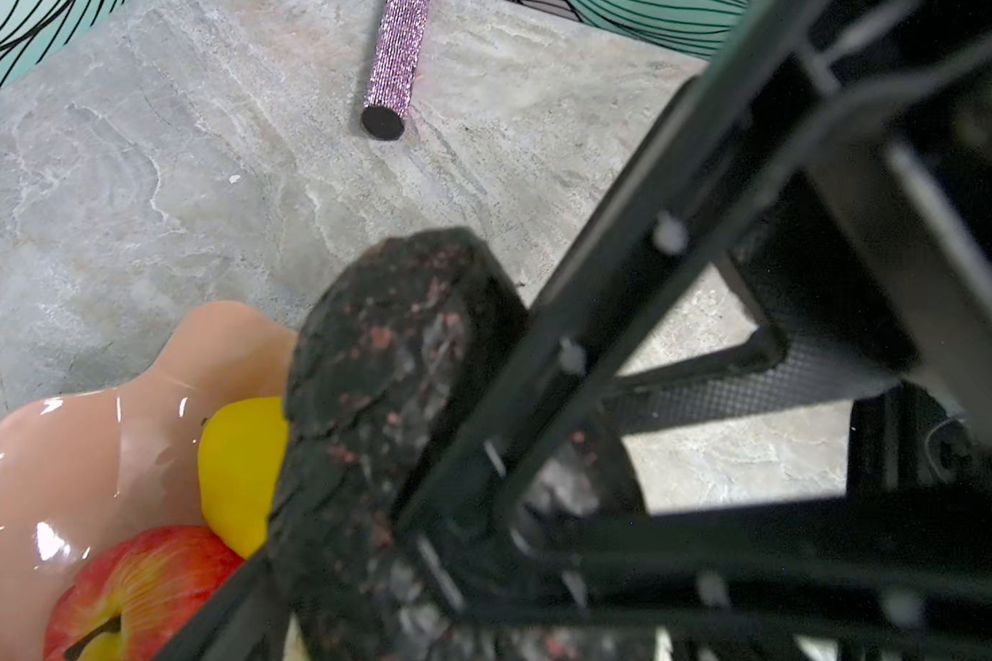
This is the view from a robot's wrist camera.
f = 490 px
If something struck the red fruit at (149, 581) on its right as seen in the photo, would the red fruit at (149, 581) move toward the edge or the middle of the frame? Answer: The edge
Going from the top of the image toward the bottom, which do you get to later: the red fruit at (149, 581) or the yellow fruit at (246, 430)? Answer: The red fruit
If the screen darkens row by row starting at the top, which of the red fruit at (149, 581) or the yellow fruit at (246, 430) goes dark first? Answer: The yellow fruit
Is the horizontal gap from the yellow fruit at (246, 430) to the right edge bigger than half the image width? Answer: Yes
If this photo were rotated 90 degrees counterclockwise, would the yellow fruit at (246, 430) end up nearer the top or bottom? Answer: Bottom
